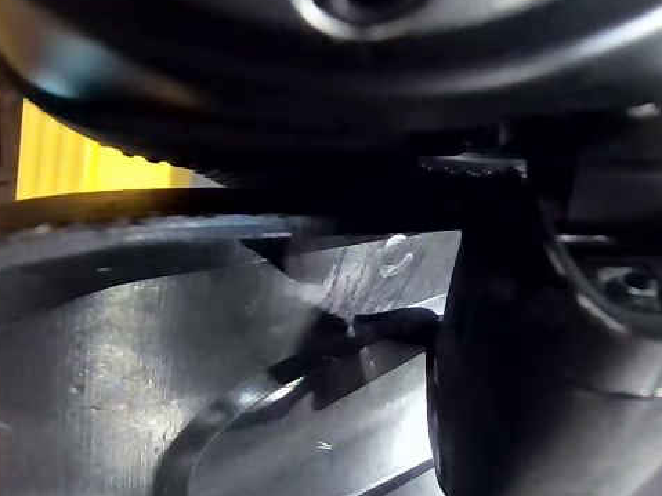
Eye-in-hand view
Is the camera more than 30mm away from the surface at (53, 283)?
Yes.
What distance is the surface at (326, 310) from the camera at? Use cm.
9.4cm.
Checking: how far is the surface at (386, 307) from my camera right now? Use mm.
103mm.
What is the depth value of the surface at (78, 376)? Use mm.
74mm.
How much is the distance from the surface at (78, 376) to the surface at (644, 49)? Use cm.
9.3cm.
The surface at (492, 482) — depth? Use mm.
71mm.
